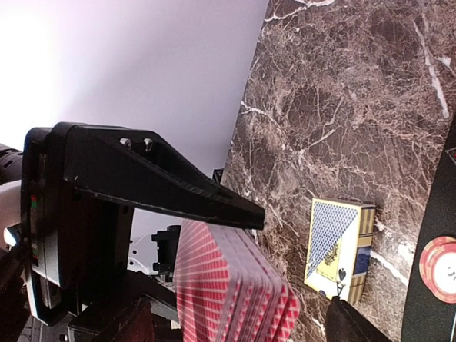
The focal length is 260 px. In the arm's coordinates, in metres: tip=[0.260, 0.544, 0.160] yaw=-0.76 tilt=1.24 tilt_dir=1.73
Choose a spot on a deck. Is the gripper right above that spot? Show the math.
Deck: pixel (223, 274)
Going straight down, the gripper lands at: (239, 316)
Gap right in the picture: about 0.024 m, after correcting for the viewing angle (in raw pixels, the point is left of the landing spot)
Gap up in the picture: about 0.023 m
Picture right, in the arm's axes = (cos(yaw), sin(yaw)) = (cos(-0.76), sin(-0.76)) = (0.725, -0.689)
Picture up, in the arm's axes = (-sin(yaw), cos(yaw)) = (0.689, 0.725)
Move = gap right * picture right + gap up * picture up = 0.024 * (0.725, -0.689) + 0.023 * (0.689, 0.725) = (0.033, 0.000) m
Goal = tip + move = (0.260, 0.544) + (0.033, 0.000) = (0.293, 0.544) m
Length of the move = sqrt(0.033^2 + 0.000^2) = 0.033 m
Lined up (within 0.02 m)? 0.033 >= 0.02, so no
